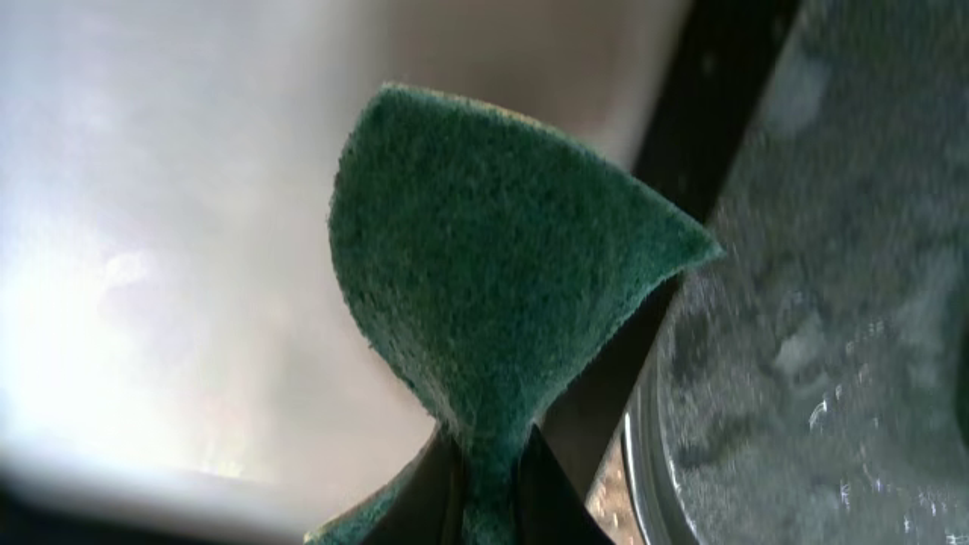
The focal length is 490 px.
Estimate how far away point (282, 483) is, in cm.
16.8
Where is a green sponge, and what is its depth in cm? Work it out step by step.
Pixel: (506, 244)
Opposite edges: (332, 205), (574, 377)
Size in pixels = √((574 - 332)² + (377 - 205)²) = 297 px
Real size ≈ 5.1 cm
Depth = focal length × real size / size in pixels = 490 × 5.1 / 297 = 8.4 cm
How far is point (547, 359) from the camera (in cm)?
8.0
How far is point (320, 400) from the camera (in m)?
0.16
